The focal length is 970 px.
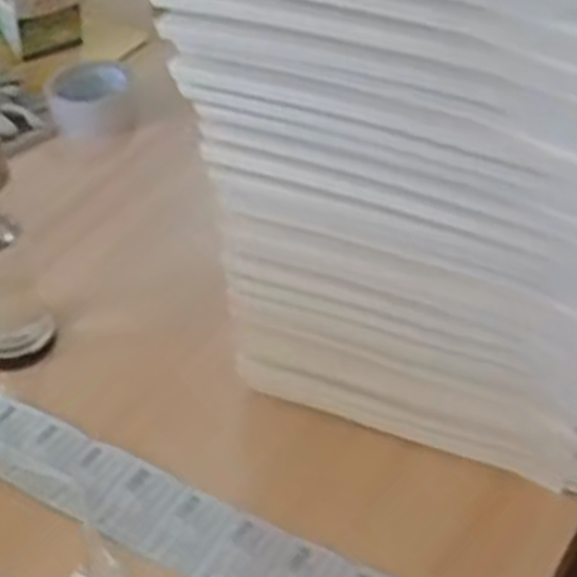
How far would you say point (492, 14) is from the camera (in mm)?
416

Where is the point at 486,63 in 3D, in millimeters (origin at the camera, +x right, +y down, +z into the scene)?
(87, -99, 432)

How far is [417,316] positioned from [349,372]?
85 mm

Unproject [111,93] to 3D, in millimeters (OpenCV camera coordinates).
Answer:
(-183, -202, 1004)

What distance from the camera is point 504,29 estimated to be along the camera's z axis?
41.7 centimetres

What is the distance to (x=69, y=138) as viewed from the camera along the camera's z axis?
97.9cm

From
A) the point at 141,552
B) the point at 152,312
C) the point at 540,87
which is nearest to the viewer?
the point at 540,87

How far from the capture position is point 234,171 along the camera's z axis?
22.19 inches

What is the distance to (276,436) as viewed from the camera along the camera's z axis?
0.736 metres

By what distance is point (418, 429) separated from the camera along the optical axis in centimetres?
65.5

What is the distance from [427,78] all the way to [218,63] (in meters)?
0.122

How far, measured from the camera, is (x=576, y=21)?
0.395m

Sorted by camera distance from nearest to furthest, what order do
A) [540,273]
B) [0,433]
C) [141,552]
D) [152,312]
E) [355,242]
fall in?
1. [540,273]
2. [355,242]
3. [141,552]
4. [0,433]
5. [152,312]

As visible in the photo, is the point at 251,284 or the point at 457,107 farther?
the point at 251,284

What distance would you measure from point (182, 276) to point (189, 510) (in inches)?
8.50

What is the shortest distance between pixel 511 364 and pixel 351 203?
136 millimetres

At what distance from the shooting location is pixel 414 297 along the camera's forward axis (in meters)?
0.565

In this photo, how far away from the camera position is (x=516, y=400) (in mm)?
592

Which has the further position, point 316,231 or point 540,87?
point 316,231

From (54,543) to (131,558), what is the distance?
0.052 meters

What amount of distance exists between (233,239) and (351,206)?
10.1 centimetres

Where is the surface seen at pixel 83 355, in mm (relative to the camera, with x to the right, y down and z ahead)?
(-162, 53, 762)

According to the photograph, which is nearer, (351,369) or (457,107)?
(457,107)
